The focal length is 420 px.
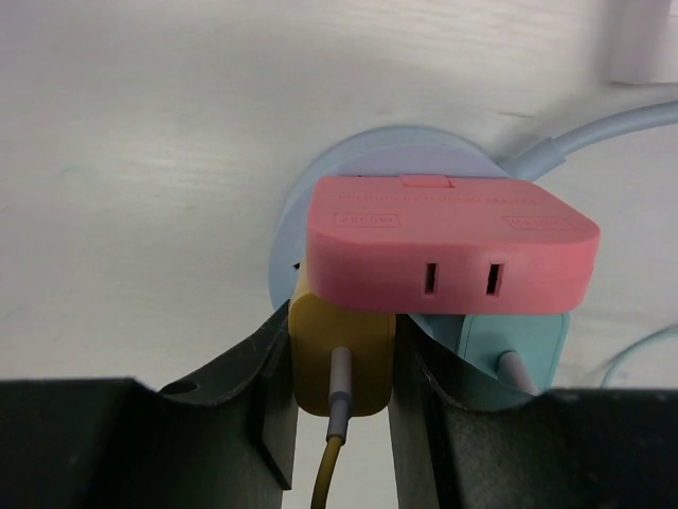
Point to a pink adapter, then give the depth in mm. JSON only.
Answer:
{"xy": [444, 243], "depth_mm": 85}

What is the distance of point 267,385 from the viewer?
0.280 feet

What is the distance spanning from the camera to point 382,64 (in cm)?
14.3

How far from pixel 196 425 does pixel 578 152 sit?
16.2 centimetres

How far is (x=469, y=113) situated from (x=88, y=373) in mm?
212

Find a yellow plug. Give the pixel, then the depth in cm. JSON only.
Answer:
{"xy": [339, 355], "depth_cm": 10.7}

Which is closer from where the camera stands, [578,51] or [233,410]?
[233,410]

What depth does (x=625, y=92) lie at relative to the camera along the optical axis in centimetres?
14.6

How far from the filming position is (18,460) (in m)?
0.030

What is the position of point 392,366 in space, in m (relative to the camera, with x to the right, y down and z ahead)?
(0.012, 0.029, 0.114)

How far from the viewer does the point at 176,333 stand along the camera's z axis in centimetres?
19.4

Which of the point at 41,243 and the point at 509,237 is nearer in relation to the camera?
the point at 509,237

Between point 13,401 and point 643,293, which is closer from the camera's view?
point 13,401

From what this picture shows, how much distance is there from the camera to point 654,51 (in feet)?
0.408

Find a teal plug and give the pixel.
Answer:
[522,352]

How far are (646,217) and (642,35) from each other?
0.073m

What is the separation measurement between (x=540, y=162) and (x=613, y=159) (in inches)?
1.20

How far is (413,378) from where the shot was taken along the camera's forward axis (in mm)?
89

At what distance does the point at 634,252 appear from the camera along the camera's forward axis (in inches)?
6.84

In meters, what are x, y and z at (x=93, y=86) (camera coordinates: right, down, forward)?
(-0.090, -0.062, 0.147)
